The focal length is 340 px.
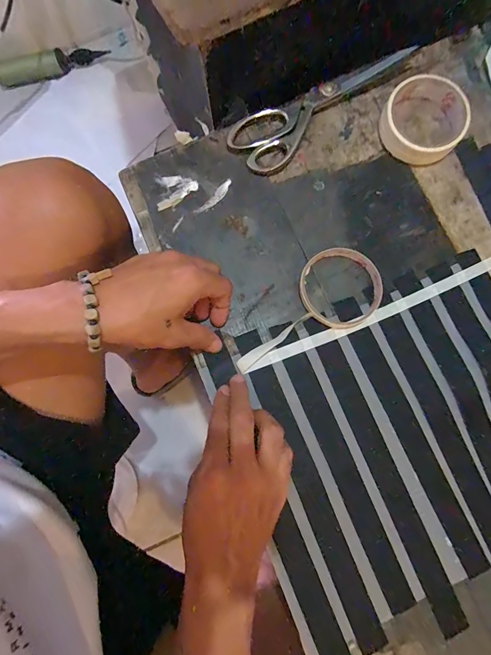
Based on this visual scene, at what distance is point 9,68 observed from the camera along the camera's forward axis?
822 mm

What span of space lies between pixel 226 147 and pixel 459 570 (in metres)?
0.48

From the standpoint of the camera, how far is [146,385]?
0.66 meters

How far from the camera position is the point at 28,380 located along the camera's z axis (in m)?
0.33

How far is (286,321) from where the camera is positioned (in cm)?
35.4

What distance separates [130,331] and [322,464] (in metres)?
0.22

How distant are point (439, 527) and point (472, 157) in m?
0.39

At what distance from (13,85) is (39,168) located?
0.80 meters

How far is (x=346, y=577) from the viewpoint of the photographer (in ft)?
1.03

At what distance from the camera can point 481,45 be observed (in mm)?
403

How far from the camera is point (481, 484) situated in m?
0.33

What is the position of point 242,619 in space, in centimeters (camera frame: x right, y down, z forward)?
(-0.2, 21.1, 24.8)

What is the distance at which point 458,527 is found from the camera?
12.74 inches

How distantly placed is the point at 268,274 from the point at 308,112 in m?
0.19

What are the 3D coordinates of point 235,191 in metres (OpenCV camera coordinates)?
(-0.011, -0.150, 0.379)

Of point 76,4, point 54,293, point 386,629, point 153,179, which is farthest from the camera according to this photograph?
point 76,4

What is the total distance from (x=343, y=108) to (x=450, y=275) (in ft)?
0.73

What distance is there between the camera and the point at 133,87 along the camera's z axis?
83.6 centimetres

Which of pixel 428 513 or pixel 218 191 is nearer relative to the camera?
pixel 428 513

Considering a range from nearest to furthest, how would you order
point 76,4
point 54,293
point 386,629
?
point 54,293
point 386,629
point 76,4

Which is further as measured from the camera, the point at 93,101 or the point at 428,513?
the point at 93,101

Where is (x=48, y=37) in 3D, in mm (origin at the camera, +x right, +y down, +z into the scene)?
(-470, -690, 816)

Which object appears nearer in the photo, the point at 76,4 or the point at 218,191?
the point at 218,191
